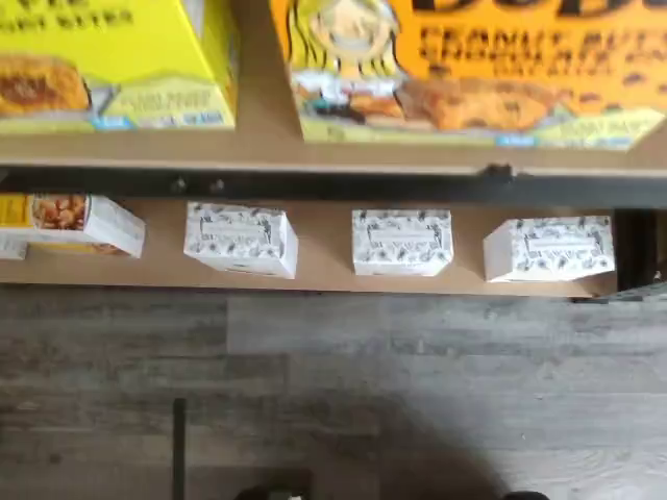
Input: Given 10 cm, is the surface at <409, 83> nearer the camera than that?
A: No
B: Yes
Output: A: No
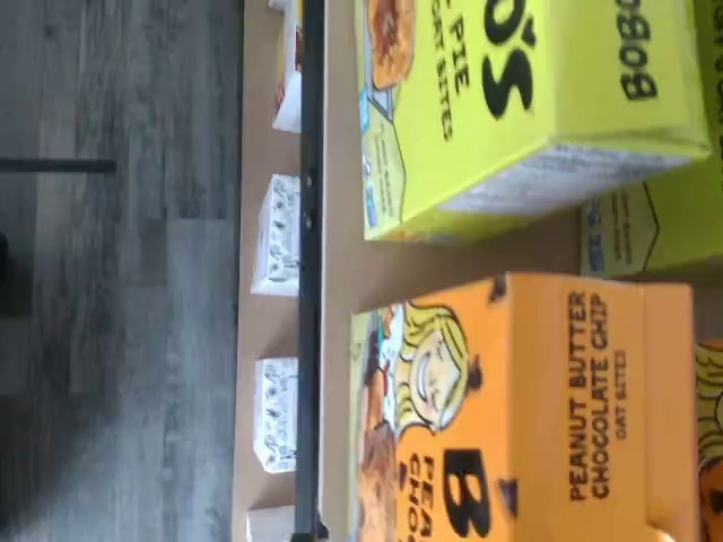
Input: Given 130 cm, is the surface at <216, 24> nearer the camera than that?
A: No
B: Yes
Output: B: Yes
